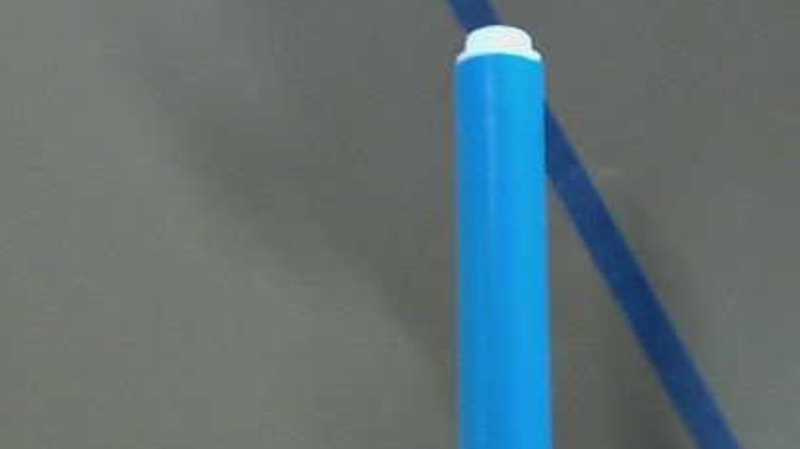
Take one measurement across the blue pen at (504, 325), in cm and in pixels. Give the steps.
Actual size ≈ 1.4 cm
Endpoints: (461, 326), (548, 325)
Apparent size = √((548 - 461)² + (326 - 325)²) = 87 px
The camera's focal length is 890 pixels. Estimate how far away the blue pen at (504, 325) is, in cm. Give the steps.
Depth = focal length · actual size / apparent size = 890 · 1.4 / 87 = 14.3 cm
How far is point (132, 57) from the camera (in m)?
0.262
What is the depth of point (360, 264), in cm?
25.5
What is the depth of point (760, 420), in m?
0.247
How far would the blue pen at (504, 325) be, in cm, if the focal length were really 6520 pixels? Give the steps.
Depth = focal length · actual size / apparent size = 6520 · 1.4 / 87 = 104.9 cm
